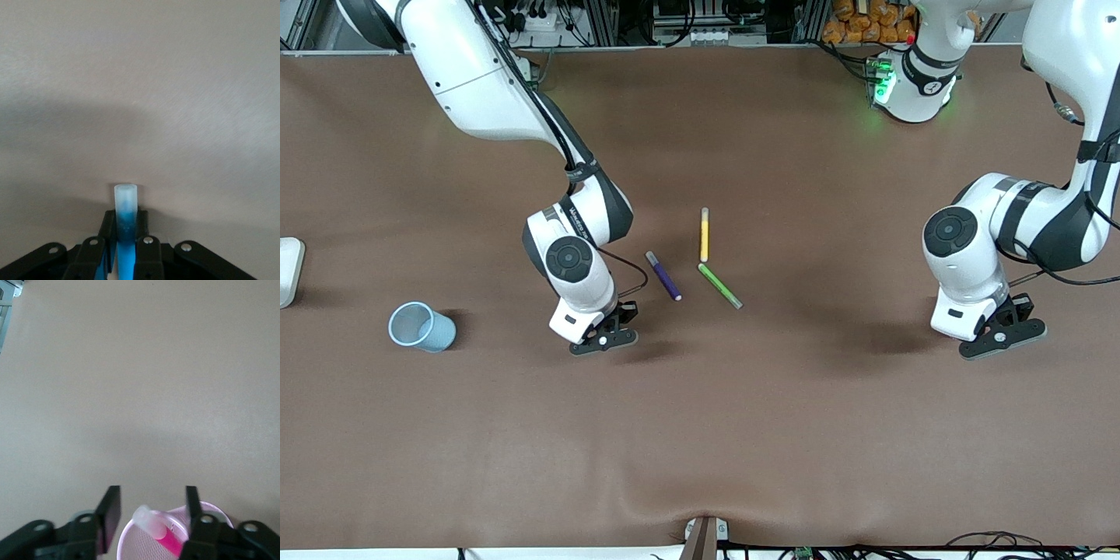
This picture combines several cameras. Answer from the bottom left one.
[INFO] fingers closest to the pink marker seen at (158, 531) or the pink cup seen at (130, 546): pink marker
